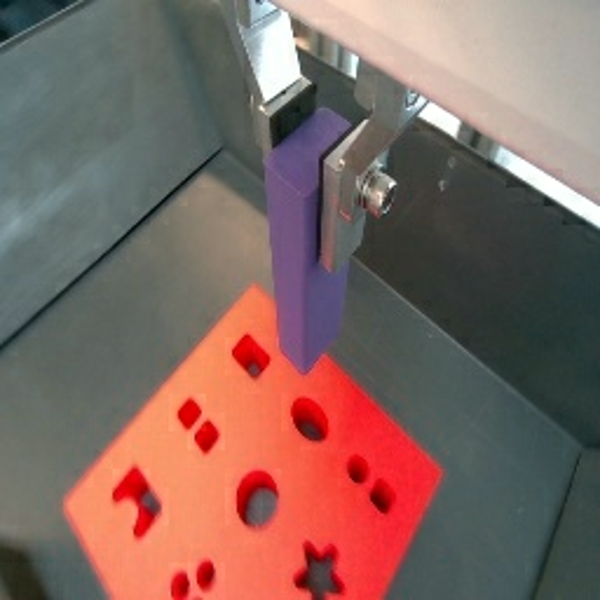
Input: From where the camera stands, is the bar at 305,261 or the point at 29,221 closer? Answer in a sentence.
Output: I'd say the bar at 305,261.
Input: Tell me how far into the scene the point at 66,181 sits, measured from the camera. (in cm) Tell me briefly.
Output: About 44.3 cm from the camera.
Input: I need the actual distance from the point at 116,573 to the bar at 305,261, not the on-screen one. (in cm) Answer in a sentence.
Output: That's roughly 26.2 cm.
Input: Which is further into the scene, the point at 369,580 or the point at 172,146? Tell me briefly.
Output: The point at 172,146, by depth.
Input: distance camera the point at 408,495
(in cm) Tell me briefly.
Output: Depth: 30.2 cm.
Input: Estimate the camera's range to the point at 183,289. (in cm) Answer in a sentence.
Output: It's 45.4 cm away.
